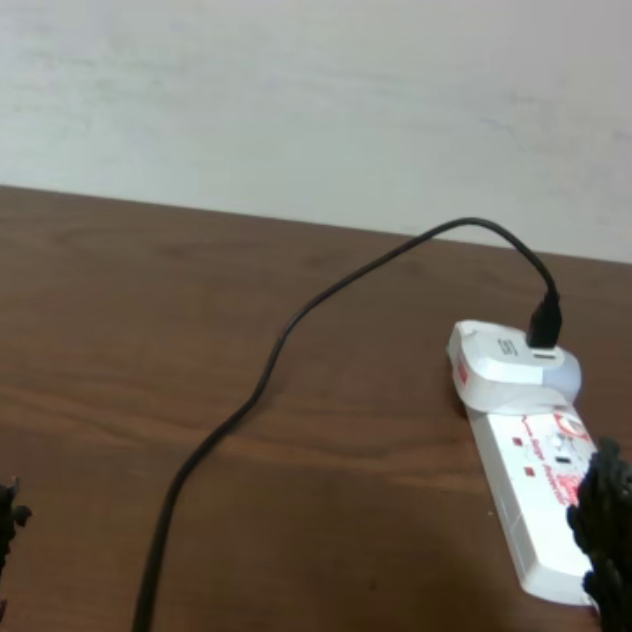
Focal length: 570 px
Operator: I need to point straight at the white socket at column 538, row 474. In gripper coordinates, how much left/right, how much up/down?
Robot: 13.5 centimeters right and 12.9 centimeters down
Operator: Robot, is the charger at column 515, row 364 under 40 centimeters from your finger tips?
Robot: yes
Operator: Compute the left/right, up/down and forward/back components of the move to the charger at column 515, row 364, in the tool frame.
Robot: 13.6 centimeters right, 9.2 centimeters down and 21.5 centimeters forward
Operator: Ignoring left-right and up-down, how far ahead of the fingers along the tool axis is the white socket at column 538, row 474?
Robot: 16.4 centimeters
